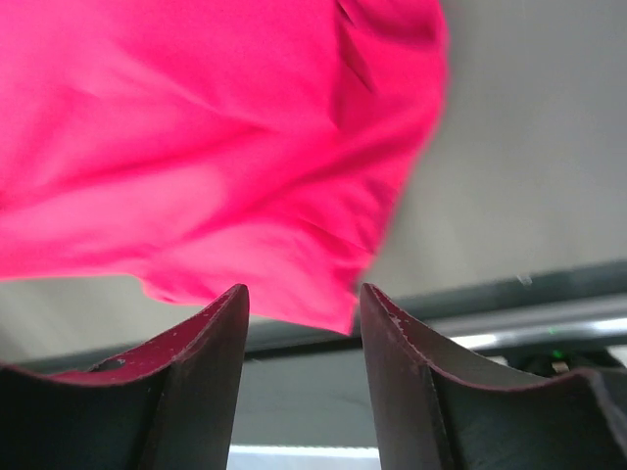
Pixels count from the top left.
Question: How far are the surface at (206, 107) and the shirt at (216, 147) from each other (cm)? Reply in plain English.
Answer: A string stretched from the surface at (206, 107) to the shirt at (216, 147) would measure 2.3 cm.

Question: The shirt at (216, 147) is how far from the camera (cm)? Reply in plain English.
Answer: From the viewpoint of this photo, the shirt at (216, 147) is 22.8 cm away.

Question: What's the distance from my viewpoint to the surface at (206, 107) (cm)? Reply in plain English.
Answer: The range from the camera to the surface at (206, 107) is 21.6 cm.

